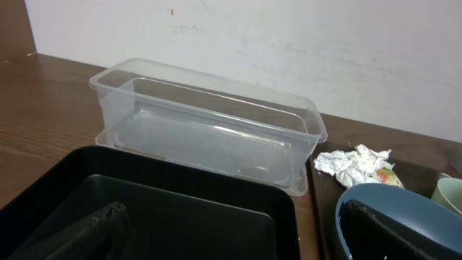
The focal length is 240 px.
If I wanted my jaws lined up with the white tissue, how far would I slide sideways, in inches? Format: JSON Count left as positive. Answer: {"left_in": -8.2}
